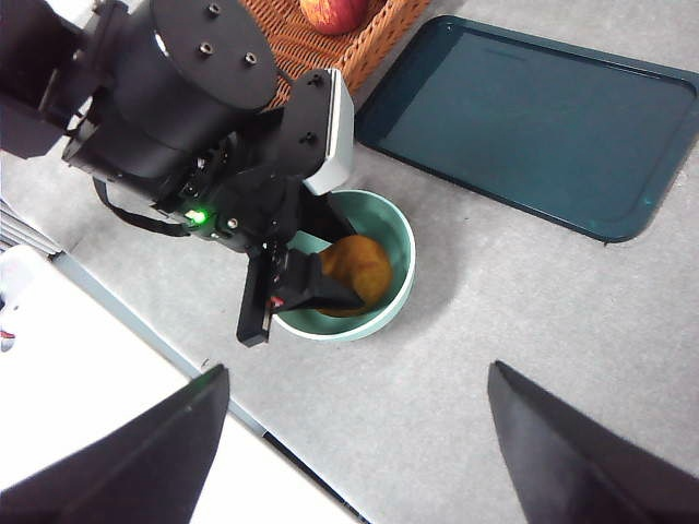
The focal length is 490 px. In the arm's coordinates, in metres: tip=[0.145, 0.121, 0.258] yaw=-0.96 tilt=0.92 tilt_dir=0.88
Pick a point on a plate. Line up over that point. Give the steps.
Plate: pixel (524, 121)
Going straight down, the gripper lands at: (476, 476)
Error right in the image ≈ 0.071 m
Error up in the image ≈ 0.275 m
Image right, in the arm's axes = (cos(yaw), sin(yaw)) = (cos(-0.96), sin(-0.96)) = (0.574, -0.819)
Image up, in the arm's axes = (-sin(yaw), cos(yaw)) = (0.819, 0.574)
Move = error right × image right + error up × image up = 0.071 × (0.574, -0.819) + 0.275 × (0.819, 0.574) = (0.266, 0.100) m
New position = tip + move = (0.145, 0.121) + (0.266, 0.100) = (0.411, 0.221) m
Distance to move = √(0.266² + 0.100²) = 0.284 m
Lined up before moving (within 0.02 m)? 0.284 ≥ 0.02, so no
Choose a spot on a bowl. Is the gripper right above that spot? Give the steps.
Bowl: pixel (395, 234)
Going straight down, the gripper lands at: (476, 476)
Error right in the image ≈ -0.039 m
Error up in the image ≈ 0.170 m
Image right, in the arm's axes = (cos(yaw), sin(yaw)) = (cos(-0.96), sin(-0.96)) = (0.574, -0.819)
Image up, in the arm's axes = (-sin(yaw), cos(yaw)) = (0.819, 0.574)
Move = error right × image right + error up × image up = -0.039 × (0.574, -0.819) + 0.170 × (0.819, 0.574) = (0.117, 0.130) m
New position = tip + move = (0.145, 0.121) + (0.117, 0.130) = (0.262, 0.251) m
Distance to move = √(0.117² + 0.130²) = 0.175 m
Lined up (within 0.02 m)? 0.175 ≥ 0.02, so no
